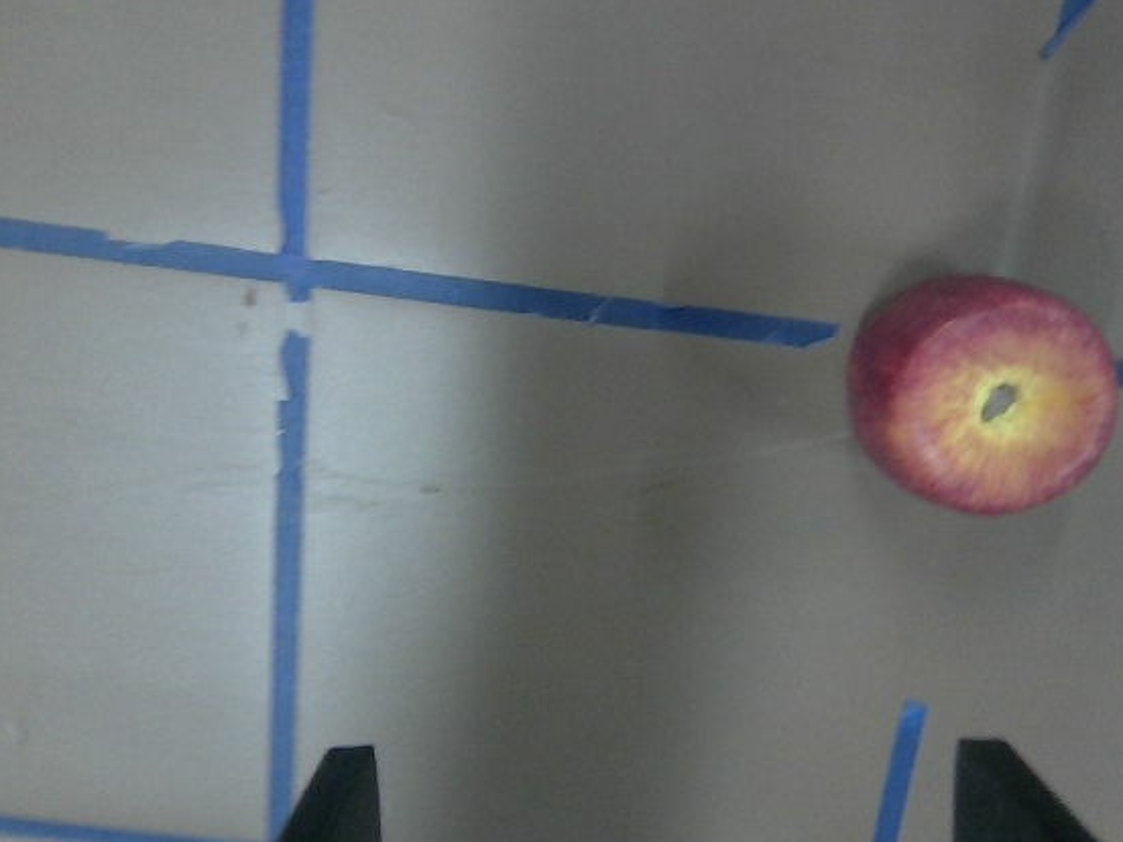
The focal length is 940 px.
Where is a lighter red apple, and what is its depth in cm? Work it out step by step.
Location: (981, 379)
Opposite edges: (977, 511), (989, 277)
Apparent size = sqrt((989 - 977)^2 + (511 - 277)^2) = 234 px
True size ≈ 6.8 cm
Depth = focal length * true size / apparent size = 940 * 6.8 / 234 = 27.3 cm
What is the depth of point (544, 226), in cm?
31.8
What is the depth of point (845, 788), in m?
0.372
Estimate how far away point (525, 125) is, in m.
0.310
